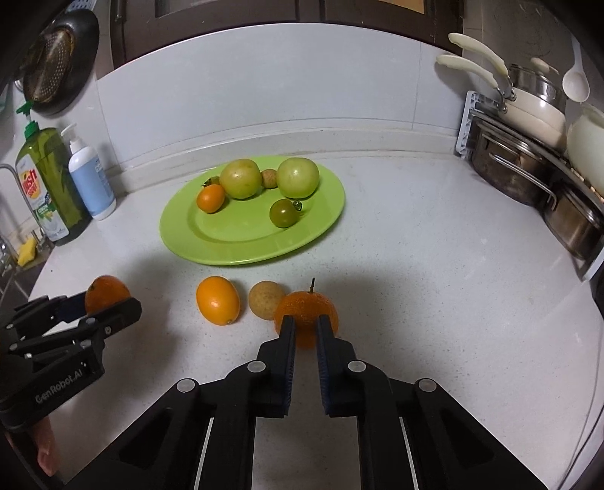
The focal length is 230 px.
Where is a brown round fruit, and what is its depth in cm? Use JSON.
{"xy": [265, 296], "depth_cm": 15.7}
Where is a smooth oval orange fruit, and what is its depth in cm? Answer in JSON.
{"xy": [210, 198], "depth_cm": 24.6}
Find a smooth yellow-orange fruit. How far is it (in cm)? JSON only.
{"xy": [217, 295], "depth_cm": 15.3}
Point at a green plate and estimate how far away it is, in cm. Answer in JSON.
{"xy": [240, 233], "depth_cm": 23.4}
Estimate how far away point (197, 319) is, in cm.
17.0
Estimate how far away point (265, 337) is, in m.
0.161
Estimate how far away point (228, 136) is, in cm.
34.6
